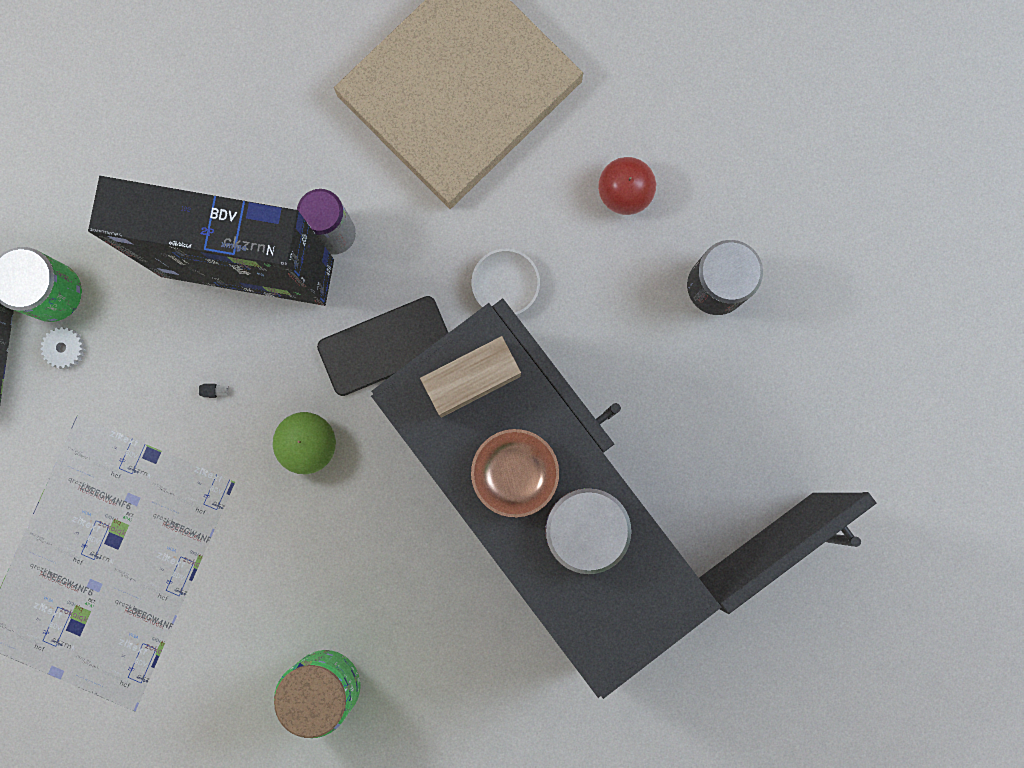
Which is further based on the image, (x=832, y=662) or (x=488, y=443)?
(x=832, y=662)

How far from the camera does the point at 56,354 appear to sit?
162.5cm

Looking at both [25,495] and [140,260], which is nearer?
[140,260]

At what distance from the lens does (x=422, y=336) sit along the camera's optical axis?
163.6 cm

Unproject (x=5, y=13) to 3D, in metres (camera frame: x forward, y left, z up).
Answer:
(1.676, 0.631, 0.462)

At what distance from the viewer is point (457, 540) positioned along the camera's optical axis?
5.330 feet

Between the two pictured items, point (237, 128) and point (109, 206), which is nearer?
point (109, 206)

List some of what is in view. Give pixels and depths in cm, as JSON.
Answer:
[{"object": "can", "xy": [328, 219], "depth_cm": 152.0}, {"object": "bowl", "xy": [506, 279], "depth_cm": 164.7}]

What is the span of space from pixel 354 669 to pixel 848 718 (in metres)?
0.59

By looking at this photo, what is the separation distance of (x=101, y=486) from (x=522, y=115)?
679 millimetres

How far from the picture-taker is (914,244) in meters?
1.66

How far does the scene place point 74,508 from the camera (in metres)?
1.63

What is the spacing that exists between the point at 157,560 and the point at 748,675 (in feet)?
2.38

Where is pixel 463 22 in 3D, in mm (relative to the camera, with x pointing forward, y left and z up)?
(1636, 59, 440)

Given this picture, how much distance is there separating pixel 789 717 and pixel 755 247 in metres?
0.57

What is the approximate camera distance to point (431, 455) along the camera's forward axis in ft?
4.51

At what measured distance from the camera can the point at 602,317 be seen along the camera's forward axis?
5.404 feet

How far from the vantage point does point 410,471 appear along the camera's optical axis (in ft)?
5.35
